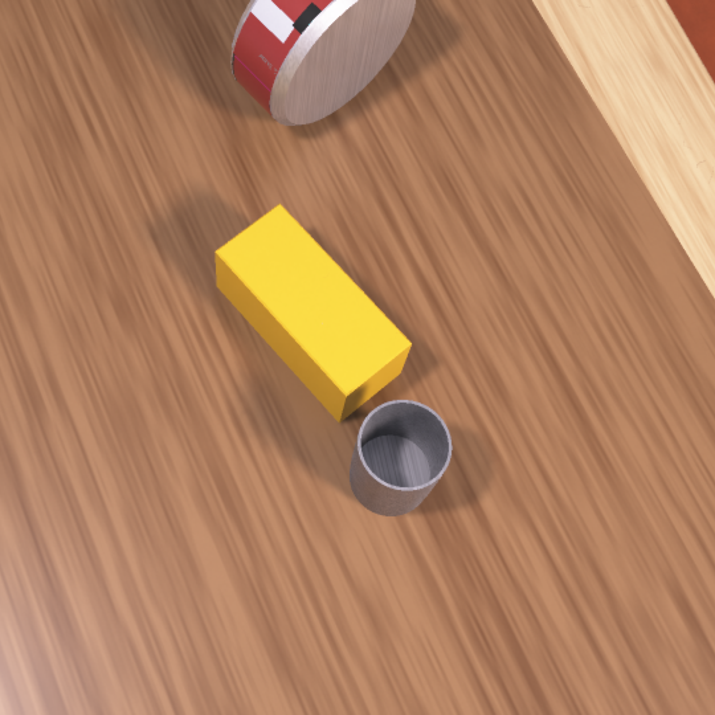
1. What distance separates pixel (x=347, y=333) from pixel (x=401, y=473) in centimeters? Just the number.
6
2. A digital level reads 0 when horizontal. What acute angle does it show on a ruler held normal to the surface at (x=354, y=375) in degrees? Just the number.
90
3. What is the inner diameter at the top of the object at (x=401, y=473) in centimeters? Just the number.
3
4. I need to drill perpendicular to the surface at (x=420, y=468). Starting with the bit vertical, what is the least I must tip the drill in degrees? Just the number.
1
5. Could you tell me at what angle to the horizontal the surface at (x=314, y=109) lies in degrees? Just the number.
90
